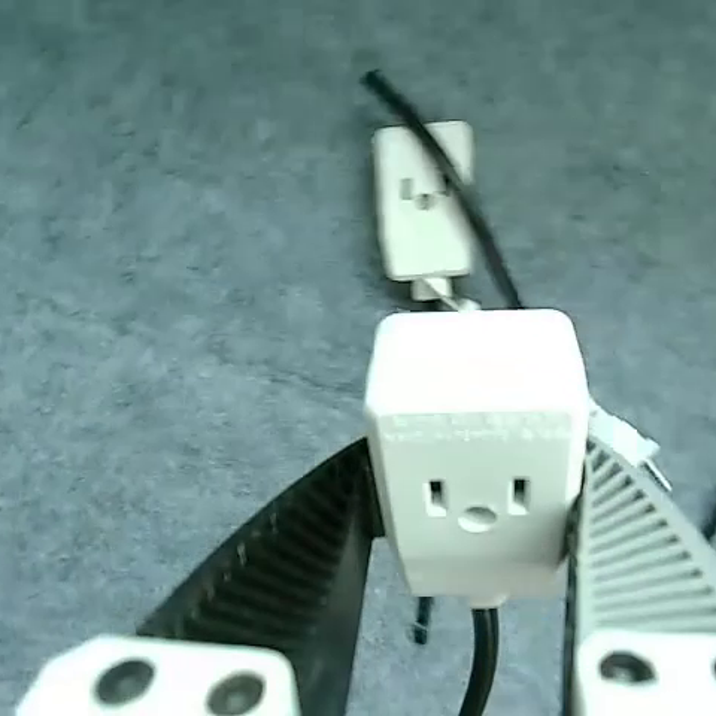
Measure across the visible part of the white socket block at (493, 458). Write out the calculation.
Real size ≈ 3.4 cm
Edges: (372, 458), (582, 458)
Size in the image = 582 - 372 = 210 px
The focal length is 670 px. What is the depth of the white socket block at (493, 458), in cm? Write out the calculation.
Depth = focal length * real size / size in the image = 670 * 3.4 / 210 = 10.8 cm
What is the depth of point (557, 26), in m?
0.227
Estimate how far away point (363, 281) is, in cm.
23.6
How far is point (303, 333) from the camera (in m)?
0.238
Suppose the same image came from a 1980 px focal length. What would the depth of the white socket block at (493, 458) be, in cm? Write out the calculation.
Depth = focal length * real size / size in the image = 1980 * 3.4 / 210 = 32.1 cm
